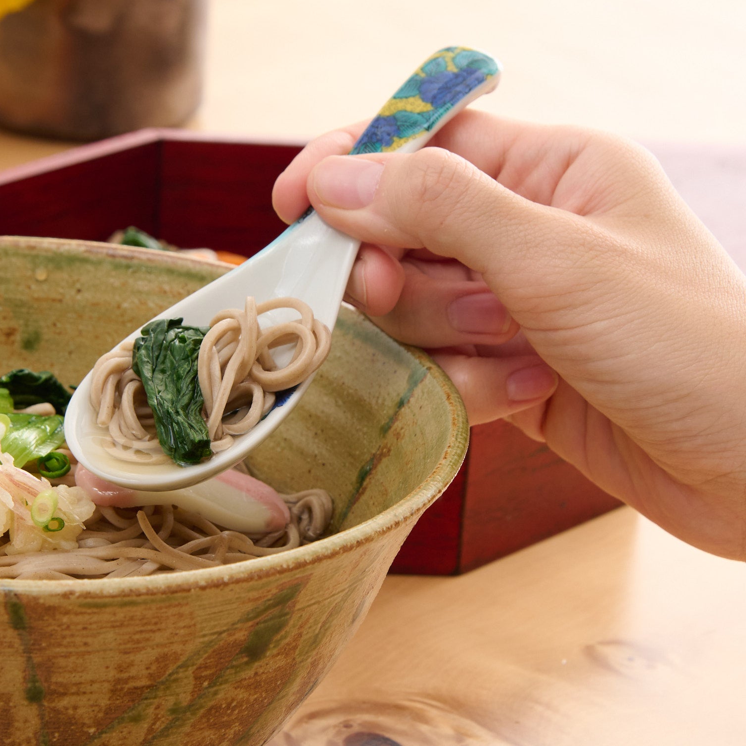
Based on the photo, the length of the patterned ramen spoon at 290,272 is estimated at 14.4 centimetres.
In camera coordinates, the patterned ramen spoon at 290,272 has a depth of 44.1 centimetres.
